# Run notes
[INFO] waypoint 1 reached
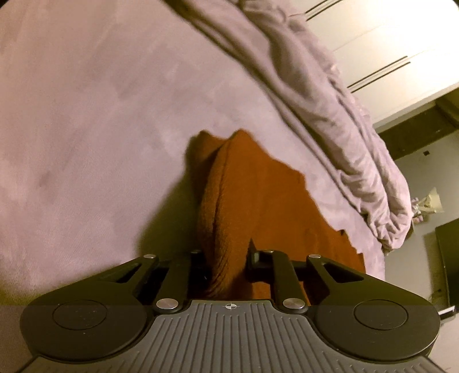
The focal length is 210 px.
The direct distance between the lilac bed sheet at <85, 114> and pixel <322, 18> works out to 212.5 cm.
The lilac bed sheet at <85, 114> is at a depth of 13.4 cm.
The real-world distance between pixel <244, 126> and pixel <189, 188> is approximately 14.9 cm.
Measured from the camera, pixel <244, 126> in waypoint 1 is 29.3 cm away.
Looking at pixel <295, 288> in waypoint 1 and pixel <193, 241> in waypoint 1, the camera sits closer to pixel <295, 288> in waypoint 1.
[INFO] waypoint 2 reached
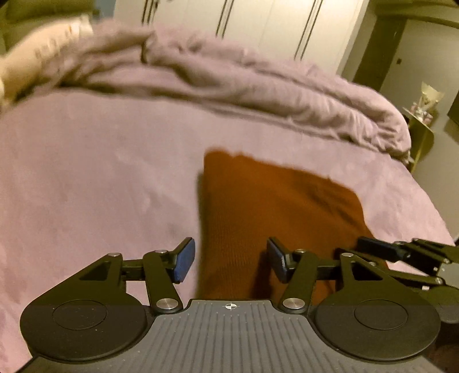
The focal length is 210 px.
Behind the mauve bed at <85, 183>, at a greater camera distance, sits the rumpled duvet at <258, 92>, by 28.3 cm.
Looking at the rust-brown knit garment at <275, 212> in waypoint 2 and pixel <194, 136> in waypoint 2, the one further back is pixel <194, 136> in waypoint 2.
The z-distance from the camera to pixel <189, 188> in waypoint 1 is 18.7 cm.
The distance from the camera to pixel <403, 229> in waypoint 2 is 35.6 cm.
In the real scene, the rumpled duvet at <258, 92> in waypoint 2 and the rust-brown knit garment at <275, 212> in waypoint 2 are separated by 43.1 cm, point to point.
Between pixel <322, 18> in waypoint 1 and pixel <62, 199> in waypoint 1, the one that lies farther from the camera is pixel <322, 18> in waypoint 1.
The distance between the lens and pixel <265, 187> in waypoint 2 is 25.6 cm.
